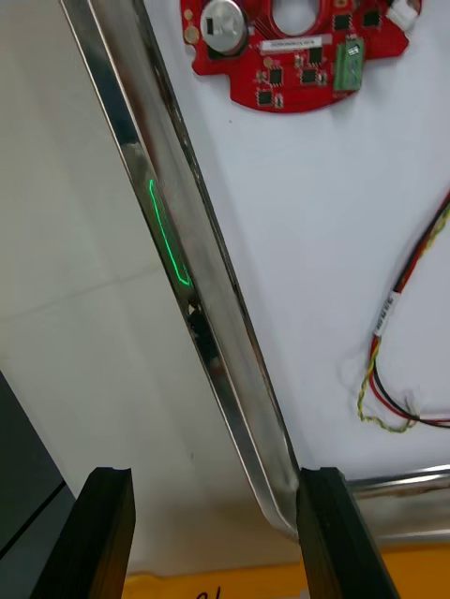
Prompt: How far back from the lens is the board at (291,57)? Give it in mm.
Response: 149 mm

